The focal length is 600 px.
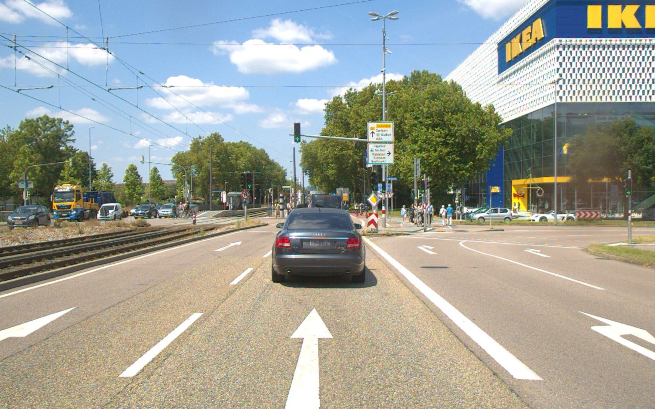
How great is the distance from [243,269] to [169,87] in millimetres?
10094

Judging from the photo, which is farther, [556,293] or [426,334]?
[556,293]

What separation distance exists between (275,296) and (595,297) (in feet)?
17.7

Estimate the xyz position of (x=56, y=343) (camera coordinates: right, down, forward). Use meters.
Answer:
(-2.97, 1.45, 6.59)

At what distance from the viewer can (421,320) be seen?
313 inches

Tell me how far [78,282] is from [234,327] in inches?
215

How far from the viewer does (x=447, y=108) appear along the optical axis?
2992 inches

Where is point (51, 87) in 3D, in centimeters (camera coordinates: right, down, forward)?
(-976, -394, 2128)

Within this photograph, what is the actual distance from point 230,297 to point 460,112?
239ft

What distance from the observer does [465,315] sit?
8.23m

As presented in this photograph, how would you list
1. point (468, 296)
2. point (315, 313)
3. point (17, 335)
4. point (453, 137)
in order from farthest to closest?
1. point (453, 137)
2. point (468, 296)
3. point (315, 313)
4. point (17, 335)

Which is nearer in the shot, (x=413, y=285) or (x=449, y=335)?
(x=449, y=335)

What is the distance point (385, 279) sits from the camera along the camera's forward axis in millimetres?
12396

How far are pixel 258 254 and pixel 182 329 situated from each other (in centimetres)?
1089

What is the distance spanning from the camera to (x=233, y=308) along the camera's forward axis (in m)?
8.71

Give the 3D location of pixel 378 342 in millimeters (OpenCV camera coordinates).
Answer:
(572, 1484, 6747)

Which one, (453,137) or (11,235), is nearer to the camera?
(11,235)

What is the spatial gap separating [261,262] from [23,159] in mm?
65453

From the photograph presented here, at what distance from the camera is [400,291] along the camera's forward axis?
10586 millimetres

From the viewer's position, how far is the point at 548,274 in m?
13.4

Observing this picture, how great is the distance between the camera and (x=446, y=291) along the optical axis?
10.4 meters

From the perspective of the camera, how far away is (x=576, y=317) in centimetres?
821

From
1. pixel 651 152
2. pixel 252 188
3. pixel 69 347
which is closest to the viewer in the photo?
pixel 69 347
